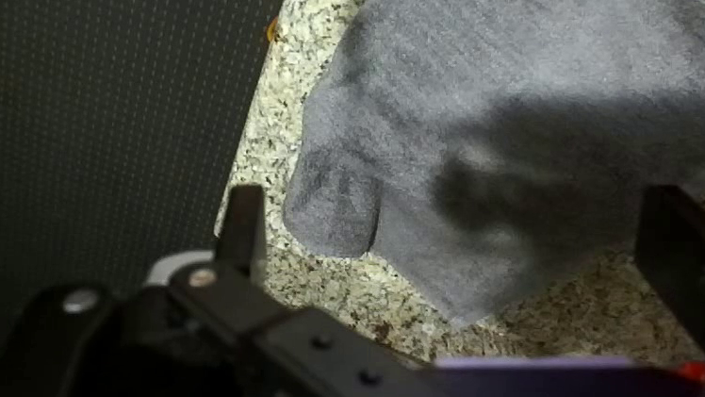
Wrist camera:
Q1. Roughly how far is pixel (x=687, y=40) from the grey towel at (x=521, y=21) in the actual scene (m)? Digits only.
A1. 0.124

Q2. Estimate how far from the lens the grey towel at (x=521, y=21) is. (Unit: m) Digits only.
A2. 0.541

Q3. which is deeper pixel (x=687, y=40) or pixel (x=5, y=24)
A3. pixel (x=5, y=24)

